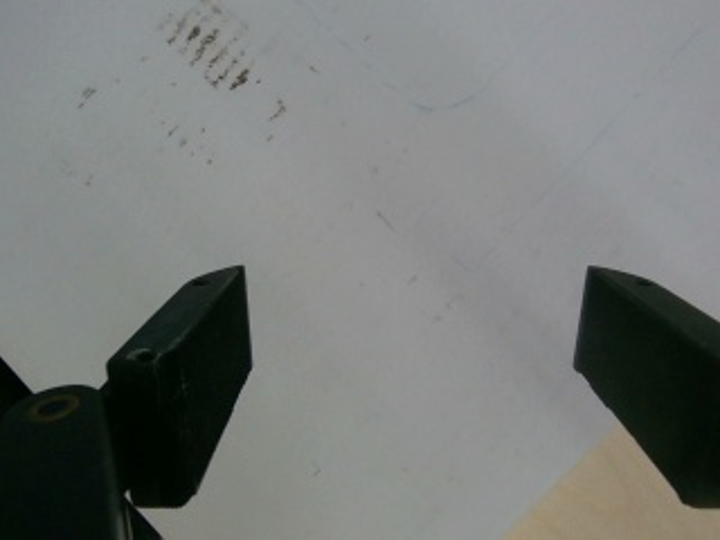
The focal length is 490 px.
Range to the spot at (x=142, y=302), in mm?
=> Roughly 312mm
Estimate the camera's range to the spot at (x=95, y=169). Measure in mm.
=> Roughly 321mm
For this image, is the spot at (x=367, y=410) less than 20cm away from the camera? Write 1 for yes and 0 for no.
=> 0
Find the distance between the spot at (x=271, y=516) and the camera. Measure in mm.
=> Roughly 297mm
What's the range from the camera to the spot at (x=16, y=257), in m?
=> Roughly 0.323m
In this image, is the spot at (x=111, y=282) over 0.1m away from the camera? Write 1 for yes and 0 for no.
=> 1
